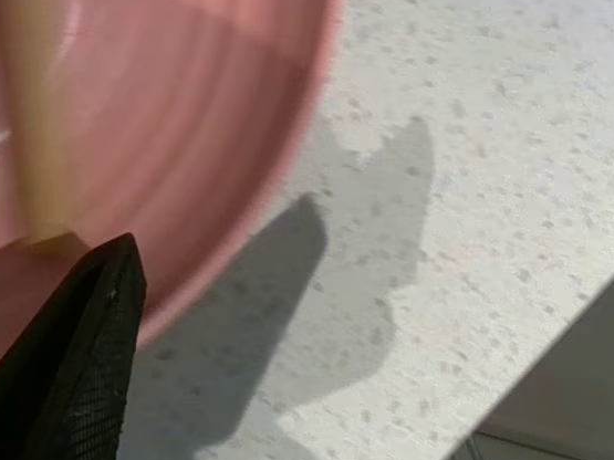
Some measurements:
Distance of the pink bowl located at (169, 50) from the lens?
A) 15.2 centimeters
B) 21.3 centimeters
A

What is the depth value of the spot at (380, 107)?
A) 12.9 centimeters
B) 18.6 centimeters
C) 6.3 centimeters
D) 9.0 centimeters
B

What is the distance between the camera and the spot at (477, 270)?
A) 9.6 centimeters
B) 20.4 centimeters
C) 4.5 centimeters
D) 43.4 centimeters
B

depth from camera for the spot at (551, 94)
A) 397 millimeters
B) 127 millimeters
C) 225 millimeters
C

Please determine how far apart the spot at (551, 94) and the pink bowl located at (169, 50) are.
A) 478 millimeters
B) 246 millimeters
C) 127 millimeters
C

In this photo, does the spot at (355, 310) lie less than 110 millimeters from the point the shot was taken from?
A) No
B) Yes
A

